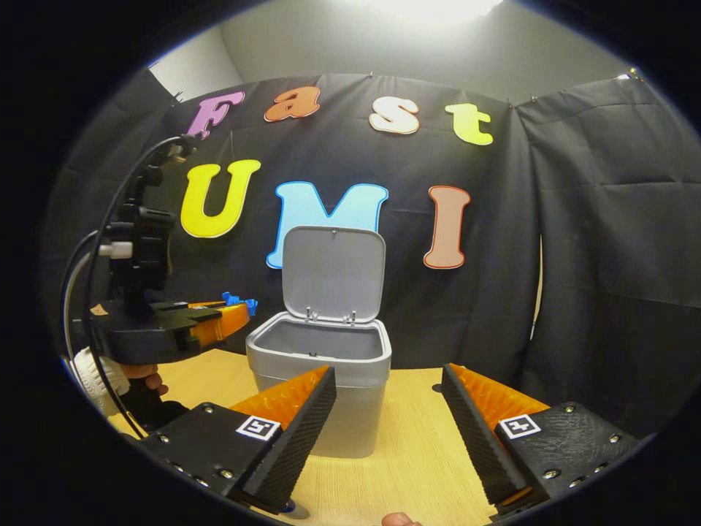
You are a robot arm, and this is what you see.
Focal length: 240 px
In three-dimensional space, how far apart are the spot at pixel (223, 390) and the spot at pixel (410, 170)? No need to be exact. 89 cm
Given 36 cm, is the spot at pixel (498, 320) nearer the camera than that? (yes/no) no
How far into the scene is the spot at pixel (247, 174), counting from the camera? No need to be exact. 65 cm
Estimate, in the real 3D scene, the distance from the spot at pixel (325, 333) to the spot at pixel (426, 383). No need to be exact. 35 cm
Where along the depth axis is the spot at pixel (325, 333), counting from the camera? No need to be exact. 46 cm
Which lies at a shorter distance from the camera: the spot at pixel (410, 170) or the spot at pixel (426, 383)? the spot at pixel (426, 383)
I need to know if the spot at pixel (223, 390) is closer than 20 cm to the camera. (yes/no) no
